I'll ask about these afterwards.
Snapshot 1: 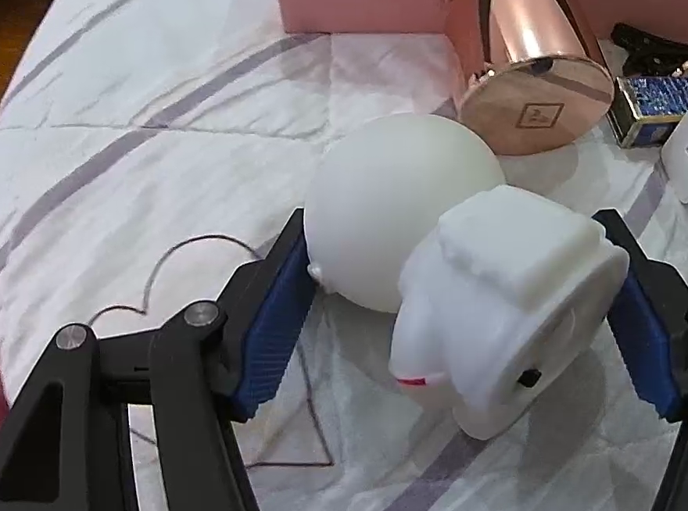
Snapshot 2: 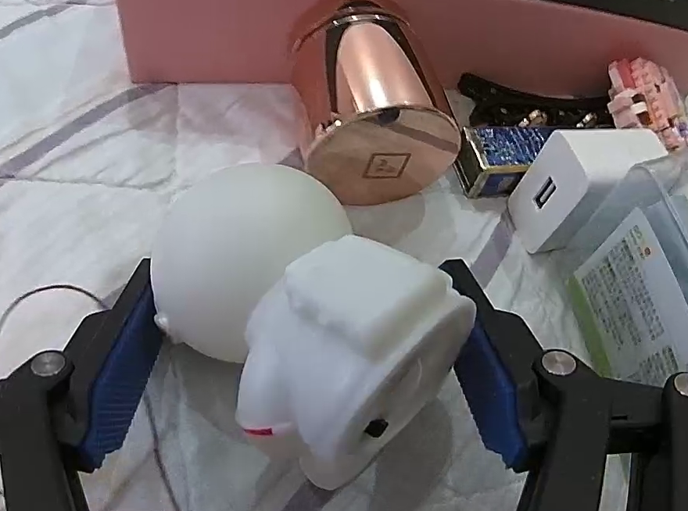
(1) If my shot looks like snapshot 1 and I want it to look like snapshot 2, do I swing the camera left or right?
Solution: right
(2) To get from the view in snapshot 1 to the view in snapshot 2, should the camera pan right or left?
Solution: right
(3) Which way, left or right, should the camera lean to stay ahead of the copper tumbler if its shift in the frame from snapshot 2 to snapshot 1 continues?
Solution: right
